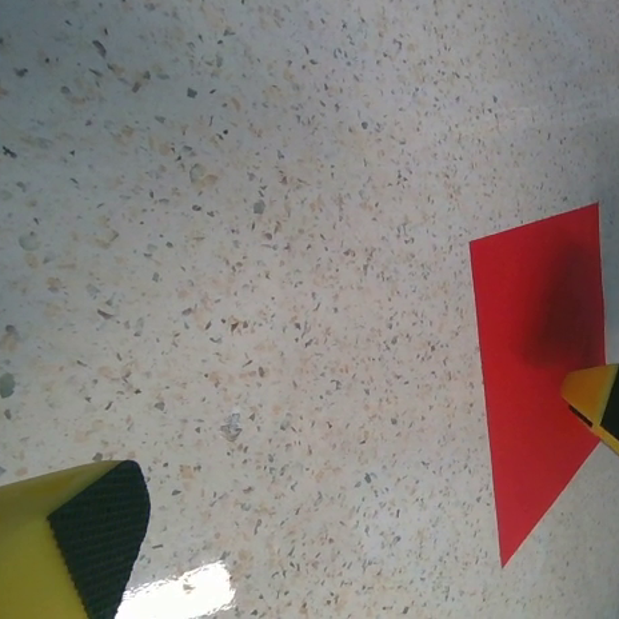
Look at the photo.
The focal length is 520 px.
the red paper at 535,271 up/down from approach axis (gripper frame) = Down by 6.2 centimeters
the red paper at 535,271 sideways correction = Right by 9.0 centimeters
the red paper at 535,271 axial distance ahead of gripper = 23.6 centimeters
